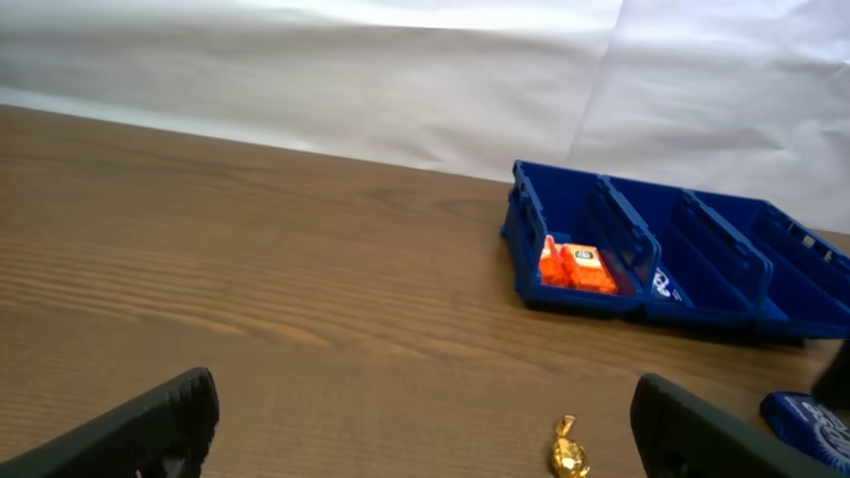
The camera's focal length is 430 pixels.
Question: how far do I still have to push forward to be even with the gold candy
(Unit: centimetres) Digits only.
Answer: 11.1

Question: 7 centimeters forward along the gripper axis — would that still leave it short of the blue packet at pixel (806, 425)? Write 1 for yes and 0 for no.
Answer: 1

Question: Estimate the sideways and vertical offset of the blue packet at pixel (806, 425) from the gripper's line of sight. (Unit: centimetres) Digits only. Use signs: + is right and down.
Answer: (+25.5, +16.6)

